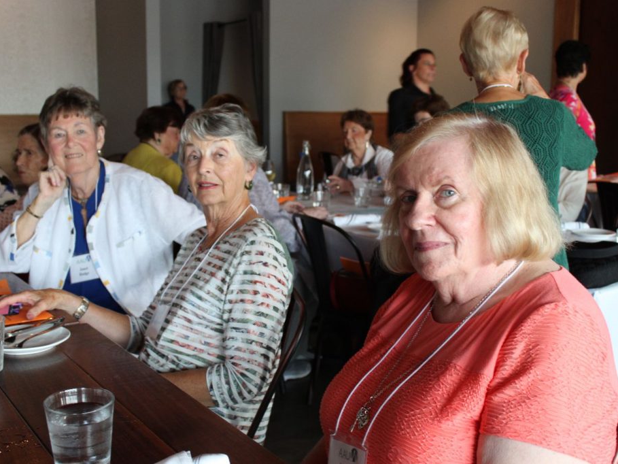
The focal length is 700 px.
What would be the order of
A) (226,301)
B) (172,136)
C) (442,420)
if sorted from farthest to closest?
1. (172,136)
2. (226,301)
3. (442,420)

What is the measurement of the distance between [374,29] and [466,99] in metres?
1.64

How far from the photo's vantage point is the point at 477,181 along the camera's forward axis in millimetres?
1183

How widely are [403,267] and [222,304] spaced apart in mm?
495

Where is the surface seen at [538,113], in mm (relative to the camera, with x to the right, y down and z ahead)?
(715, -369, 2183)

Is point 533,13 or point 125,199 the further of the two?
point 533,13

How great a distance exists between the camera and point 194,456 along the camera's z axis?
106cm

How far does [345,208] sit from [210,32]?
770 cm

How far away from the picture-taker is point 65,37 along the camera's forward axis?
818 cm

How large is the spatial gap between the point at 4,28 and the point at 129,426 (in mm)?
7627

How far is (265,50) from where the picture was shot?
28.4 ft

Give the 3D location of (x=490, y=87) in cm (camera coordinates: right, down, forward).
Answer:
(60, -48, 232)

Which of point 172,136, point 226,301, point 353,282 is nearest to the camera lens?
point 226,301

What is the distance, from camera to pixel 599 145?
24.4ft

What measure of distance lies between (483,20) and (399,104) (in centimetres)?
407

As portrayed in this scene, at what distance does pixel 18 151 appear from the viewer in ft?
12.5

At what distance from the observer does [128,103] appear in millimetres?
9218

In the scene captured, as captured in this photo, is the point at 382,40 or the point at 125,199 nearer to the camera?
the point at 125,199

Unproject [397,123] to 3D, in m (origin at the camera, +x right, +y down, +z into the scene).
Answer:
(0.80, -0.98, 6.31)

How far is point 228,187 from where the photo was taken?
77.2 inches

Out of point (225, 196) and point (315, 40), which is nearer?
point (225, 196)

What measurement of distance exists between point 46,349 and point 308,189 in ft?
11.1

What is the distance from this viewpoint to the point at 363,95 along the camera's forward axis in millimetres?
9344
